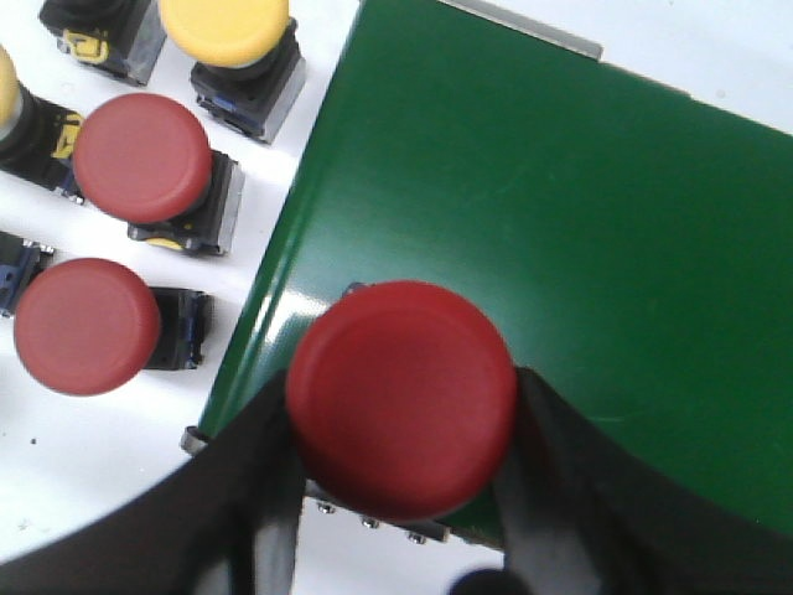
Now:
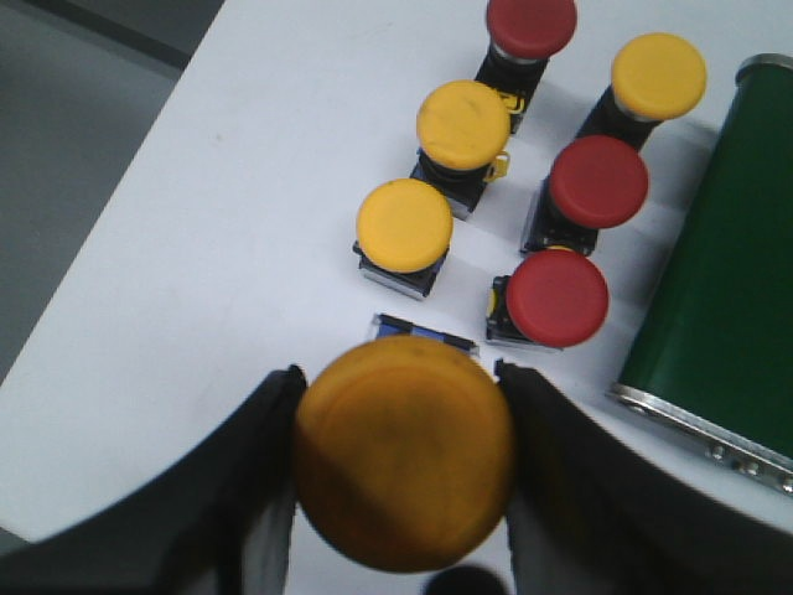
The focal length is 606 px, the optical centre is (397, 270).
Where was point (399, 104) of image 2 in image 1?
out of view
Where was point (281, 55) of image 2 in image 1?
out of view
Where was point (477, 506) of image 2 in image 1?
moved
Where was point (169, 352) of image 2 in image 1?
out of view
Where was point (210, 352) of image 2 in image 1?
out of view
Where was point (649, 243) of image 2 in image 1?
hidden
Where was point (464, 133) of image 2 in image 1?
out of view
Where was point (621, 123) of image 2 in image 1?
[216, 70]
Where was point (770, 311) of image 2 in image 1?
hidden
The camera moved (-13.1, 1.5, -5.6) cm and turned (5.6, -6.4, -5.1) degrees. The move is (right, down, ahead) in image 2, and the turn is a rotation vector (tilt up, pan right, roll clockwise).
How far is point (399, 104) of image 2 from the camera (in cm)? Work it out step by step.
Match in image 1: out of view, so can't triangulate
Depth ≈ 33.0 cm
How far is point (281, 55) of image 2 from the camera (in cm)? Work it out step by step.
Match in image 1: out of view, so can't triangulate
Depth ≈ 33.6 cm
